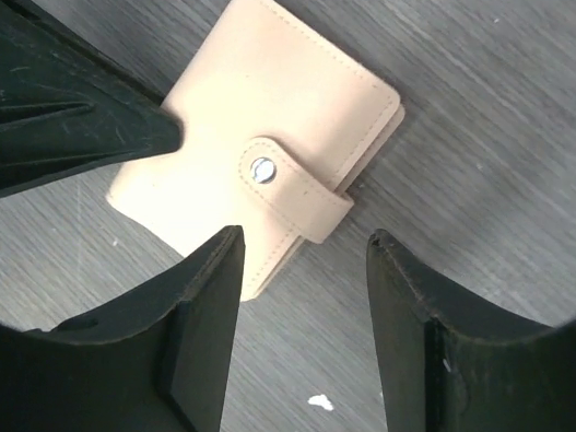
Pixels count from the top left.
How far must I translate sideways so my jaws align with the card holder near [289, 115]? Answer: 0.5 cm left
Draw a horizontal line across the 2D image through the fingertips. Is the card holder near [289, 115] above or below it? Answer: above
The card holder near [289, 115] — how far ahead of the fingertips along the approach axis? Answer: approximately 4.8 cm
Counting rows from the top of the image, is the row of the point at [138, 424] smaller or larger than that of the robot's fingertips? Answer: larger
